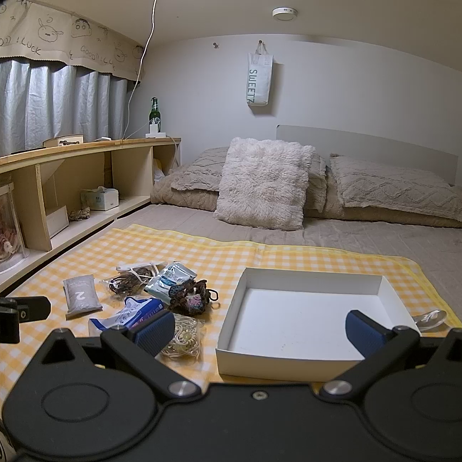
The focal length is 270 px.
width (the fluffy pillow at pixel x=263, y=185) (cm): 34
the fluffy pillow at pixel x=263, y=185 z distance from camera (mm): 973
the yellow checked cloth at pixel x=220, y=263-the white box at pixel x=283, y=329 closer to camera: white box
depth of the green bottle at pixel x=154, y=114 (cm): 130
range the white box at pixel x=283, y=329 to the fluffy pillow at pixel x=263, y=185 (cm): 64
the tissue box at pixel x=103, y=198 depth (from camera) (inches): 36
